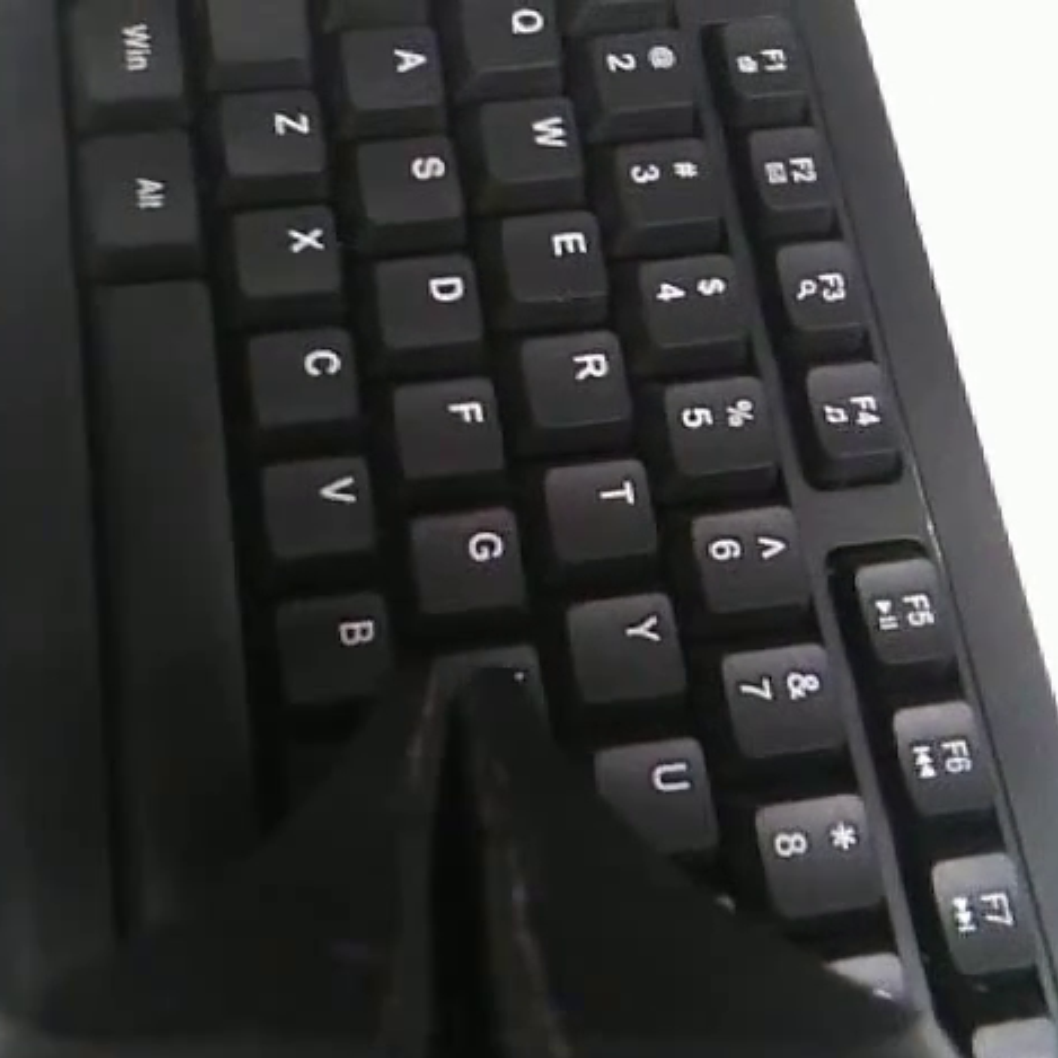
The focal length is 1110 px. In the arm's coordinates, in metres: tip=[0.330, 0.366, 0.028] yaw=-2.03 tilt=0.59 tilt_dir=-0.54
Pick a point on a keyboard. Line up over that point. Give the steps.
Keyboard: at (468, 337)
Where the gripper would land: (436, 800)
Error right in the image ≈ 0.003 m
Error up in the image ≈ 0.064 m
Image right, in the arm's axes = (cos(yaw), sin(yaw)) = (cos(-2.03), sin(-2.03)) = (-0.443, -0.896)
Image up, in the arm's axes = (-sin(yaw), cos(yaw)) = (0.896, -0.443)
Move = error right * image right + error up * image up = 0.003 * (-0.443, -0.896) + 0.064 * (0.896, -0.443) = (0.056, -0.031) m
Goal = tip + move = (0.330, 0.366) + (0.056, -0.031) = (0.386, 0.335) m
Length of the move = sqrt(0.056^2 + (-0.031)^2) = 0.064 m
Lined up already (within 0.02 m)? 0.064 >= 0.02, so no
